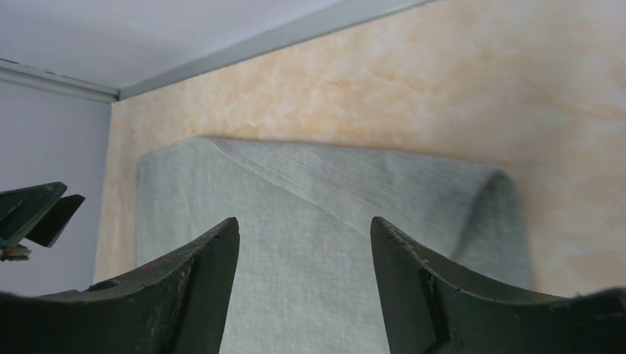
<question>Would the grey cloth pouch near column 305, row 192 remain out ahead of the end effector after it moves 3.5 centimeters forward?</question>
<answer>Yes.</answer>
